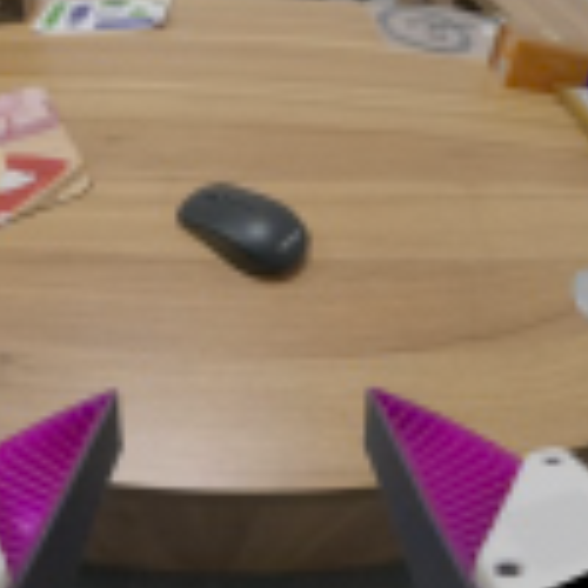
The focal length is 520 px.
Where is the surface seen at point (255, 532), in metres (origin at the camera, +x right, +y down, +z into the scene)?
(-0.033, 0.247, 0.487)

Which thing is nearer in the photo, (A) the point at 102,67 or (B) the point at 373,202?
(B) the point at 373,202

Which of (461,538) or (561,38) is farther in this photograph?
(561,38)

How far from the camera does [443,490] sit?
0.111 meters

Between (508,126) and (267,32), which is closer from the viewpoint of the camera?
(508,126)

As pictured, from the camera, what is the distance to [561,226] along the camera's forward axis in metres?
0.472

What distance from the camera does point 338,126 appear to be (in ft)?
1.710

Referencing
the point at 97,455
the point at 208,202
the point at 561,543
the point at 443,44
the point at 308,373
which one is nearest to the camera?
the point at 561,543

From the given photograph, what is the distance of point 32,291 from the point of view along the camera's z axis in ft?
1.149

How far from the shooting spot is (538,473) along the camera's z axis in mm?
105

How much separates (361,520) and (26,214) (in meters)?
0.412

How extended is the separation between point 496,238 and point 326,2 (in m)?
0.528

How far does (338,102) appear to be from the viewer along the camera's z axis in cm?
54.9

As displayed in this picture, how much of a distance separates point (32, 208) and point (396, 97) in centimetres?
42.6

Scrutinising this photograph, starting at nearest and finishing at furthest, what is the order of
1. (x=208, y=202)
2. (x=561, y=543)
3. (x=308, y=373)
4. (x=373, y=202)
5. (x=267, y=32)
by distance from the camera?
(x=561, y=543) → (x=308, y=373) → (x=208, y=202) → (x=373, y=202) → (x=267, y=32)

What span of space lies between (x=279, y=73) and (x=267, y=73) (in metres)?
0.014

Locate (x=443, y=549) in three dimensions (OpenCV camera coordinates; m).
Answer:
(0.030, 0.051, 0.089)

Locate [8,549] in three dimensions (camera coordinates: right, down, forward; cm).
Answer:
(-5.3, 5.3, 7.9)

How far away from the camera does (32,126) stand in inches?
18.07

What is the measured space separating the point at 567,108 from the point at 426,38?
242mm

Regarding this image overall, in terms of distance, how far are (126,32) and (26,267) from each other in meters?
0.416

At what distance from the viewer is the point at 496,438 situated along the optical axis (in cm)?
33.1

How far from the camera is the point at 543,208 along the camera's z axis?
0.486 metres
